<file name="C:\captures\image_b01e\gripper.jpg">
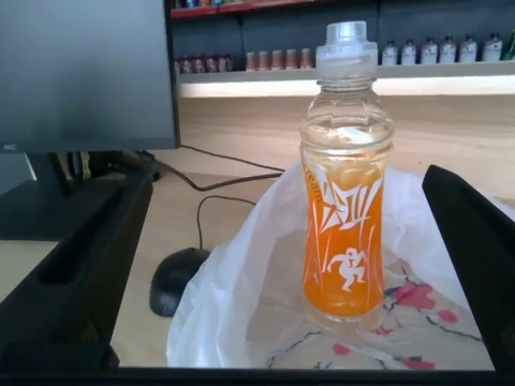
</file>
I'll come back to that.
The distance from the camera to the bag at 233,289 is 24 cm.
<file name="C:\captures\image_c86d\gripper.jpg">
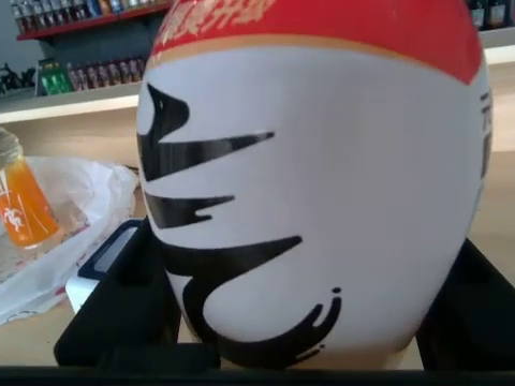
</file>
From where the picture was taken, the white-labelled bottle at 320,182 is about 6 cm away.
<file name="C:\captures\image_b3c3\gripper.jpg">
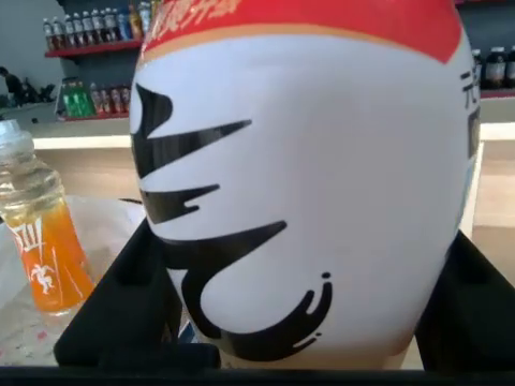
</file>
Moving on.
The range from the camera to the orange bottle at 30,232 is 37 cm.
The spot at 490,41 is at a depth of 150 cm.
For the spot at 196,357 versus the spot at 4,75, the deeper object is the spot at 4,75.
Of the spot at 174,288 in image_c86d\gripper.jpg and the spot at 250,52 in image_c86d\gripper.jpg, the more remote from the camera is the spot at 174,288 in image_c86d\gripper.jpg.
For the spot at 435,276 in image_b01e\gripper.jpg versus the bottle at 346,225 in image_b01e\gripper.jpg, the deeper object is the spot at 435,276 in image_b01e\gripper.jpg.
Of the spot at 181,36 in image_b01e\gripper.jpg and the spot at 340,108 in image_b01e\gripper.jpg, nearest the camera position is the spot at 340,108 in image_b01e\gripper.jpg.
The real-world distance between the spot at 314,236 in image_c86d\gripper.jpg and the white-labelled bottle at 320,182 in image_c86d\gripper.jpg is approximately 1 cm.
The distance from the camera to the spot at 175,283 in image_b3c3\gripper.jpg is 8 cm.
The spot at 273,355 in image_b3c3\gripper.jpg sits 8 cm from the camera.
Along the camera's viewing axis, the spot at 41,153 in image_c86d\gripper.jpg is 84 cm out.
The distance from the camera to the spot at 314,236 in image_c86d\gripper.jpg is 6 cm.
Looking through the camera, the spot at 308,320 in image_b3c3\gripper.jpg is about 7 cm away.
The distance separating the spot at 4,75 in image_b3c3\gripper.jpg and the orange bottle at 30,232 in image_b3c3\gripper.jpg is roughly 342 cm.
